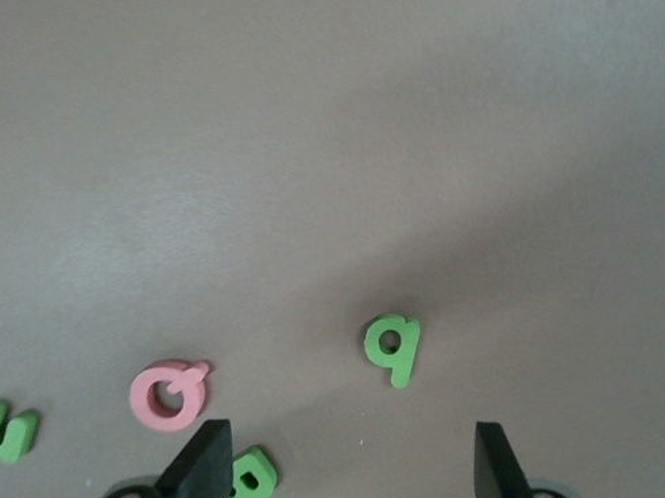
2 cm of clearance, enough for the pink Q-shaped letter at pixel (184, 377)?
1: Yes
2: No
2: No
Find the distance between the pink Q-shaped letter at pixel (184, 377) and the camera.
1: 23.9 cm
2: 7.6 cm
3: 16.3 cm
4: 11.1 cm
1: 23.9 cm
